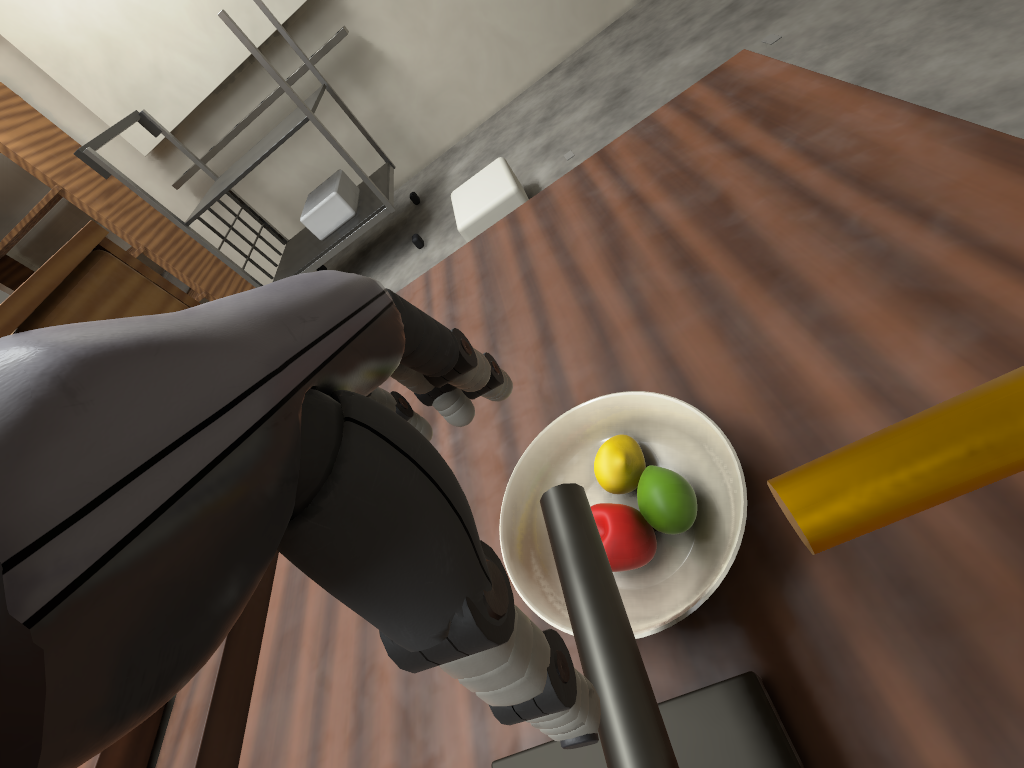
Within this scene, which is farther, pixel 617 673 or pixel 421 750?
pixel 421 750

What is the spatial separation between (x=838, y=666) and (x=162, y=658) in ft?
0.892

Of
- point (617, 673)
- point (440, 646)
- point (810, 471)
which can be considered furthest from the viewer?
point (617, 673)

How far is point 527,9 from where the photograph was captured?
10.536 ft

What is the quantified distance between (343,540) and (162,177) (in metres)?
4.531

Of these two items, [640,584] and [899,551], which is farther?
[640,584]

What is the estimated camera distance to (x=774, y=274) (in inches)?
14.25

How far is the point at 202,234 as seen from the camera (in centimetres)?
382.1

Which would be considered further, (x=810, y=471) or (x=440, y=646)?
(x=810, y=471)

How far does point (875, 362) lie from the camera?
11.28 inches

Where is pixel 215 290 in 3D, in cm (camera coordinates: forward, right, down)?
(360.3, -223.2, -70.4)

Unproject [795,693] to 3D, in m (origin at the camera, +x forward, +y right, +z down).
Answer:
(0.222, 0.132, 0.144)

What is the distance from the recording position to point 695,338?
1.207 ft

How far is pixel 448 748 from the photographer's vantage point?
11.54 inches

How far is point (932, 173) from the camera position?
1.110 feet

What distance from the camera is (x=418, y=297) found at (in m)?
0.660

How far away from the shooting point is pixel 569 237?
1.778ft

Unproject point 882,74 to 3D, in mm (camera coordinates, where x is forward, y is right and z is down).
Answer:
(1630, 1262, -1054)

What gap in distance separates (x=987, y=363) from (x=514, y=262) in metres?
0.429

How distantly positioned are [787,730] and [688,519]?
0.324 ft

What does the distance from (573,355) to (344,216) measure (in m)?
2.853

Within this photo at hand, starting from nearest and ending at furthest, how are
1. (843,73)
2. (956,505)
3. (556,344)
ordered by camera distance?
(956,505), (556,344), (843,73)

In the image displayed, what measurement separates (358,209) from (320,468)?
10.548ft
